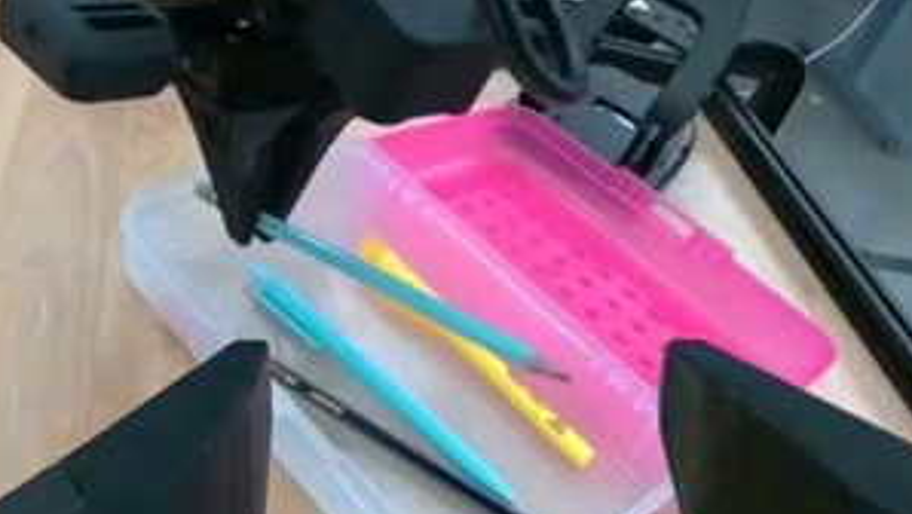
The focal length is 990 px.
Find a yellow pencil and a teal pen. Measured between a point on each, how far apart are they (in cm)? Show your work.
Yellow pencil: at (482, 356), depth ≈ 40.7 cm
Teal pen: at (280, 295), depth ≈ 40.7 cm
Difference across the image ≈ 8.7 cm
Depth difference = 40.7 - 40.7 = 0.0 cm
Straight-line distance = √(difference across the image² + depth difference²) = √(8.7² + 0.0²) = 8.7 cm
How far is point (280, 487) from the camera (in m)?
0.343
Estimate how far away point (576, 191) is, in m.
0.532
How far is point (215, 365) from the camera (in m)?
0.097
